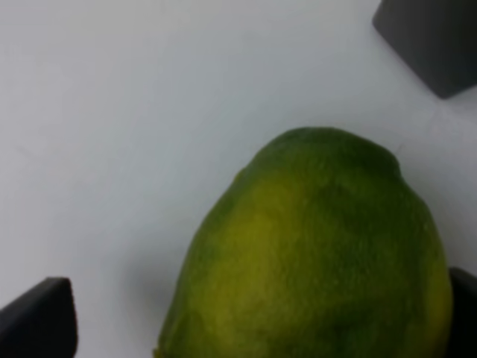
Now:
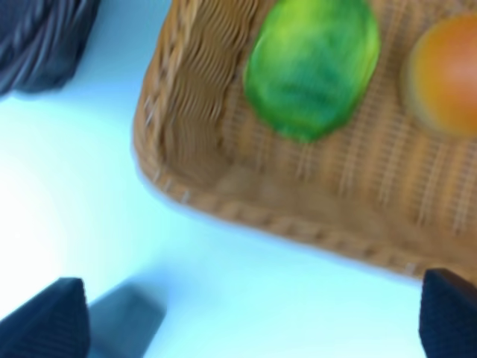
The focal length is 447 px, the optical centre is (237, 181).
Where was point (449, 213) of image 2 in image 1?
out of view
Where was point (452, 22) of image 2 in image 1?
out of view
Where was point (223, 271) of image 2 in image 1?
out of view
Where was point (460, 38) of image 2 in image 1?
out of view
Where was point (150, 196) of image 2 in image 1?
out of view
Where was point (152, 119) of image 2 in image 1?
out of view
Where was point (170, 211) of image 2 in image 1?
out of view
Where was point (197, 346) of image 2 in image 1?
out of view
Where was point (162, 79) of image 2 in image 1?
out of view
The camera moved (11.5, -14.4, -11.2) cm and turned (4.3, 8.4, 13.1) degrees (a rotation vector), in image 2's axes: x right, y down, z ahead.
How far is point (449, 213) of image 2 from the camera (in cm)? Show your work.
Same point in image 1: out of view, so can't triangulate
Depth ≈ 26.9 cm
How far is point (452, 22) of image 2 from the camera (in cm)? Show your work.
Same point in image 1: out of view, so can't triangulate
Depth ≈ 23.8 cm
